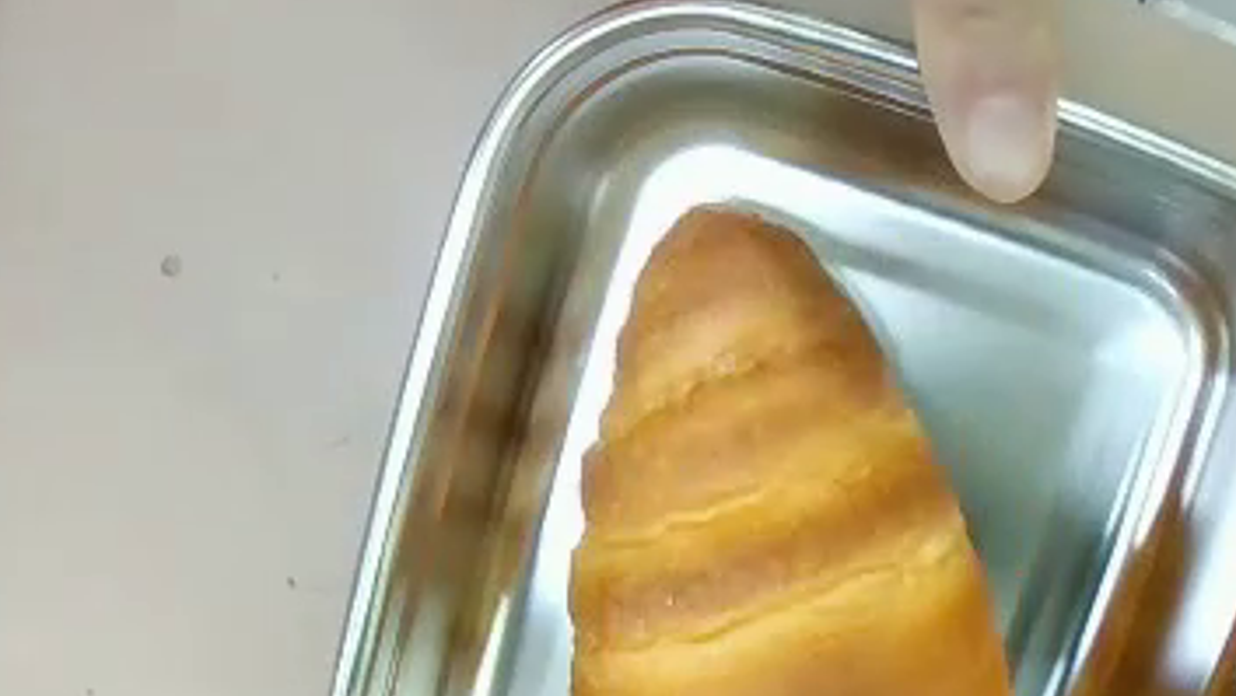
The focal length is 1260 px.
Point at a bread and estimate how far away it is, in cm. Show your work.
Pixel: (786, 648)
Edge pixels: (575, 629), (992, 629)
Apparent span = 992 − 575 = 417 px
True span ≈ 6.2 cm
Depth = focal length × true span ÷ apparent span = 1260 × 6.2 ÷ 417 = 18.7 cm
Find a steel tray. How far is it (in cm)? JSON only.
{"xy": [1136, 358], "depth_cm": 21.3}
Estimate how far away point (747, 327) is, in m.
0.18
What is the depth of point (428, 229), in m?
0.21
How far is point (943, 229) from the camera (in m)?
0.21
